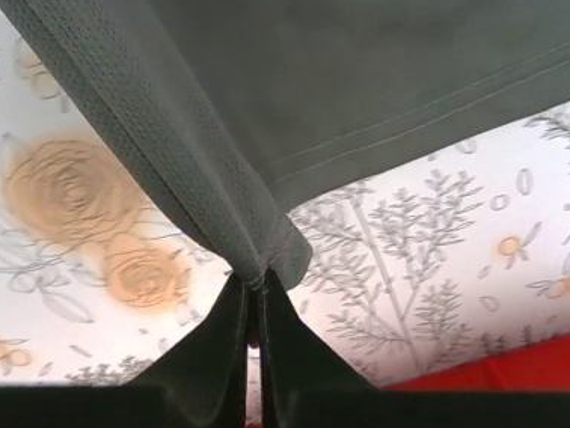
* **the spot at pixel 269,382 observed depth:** 3 inches
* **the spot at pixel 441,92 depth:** 7 inches
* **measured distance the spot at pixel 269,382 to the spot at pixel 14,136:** 5 inches
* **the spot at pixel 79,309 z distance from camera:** 8 inches
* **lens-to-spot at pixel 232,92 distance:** 6 inches
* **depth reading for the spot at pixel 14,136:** 7 inches
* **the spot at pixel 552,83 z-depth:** 7 inches
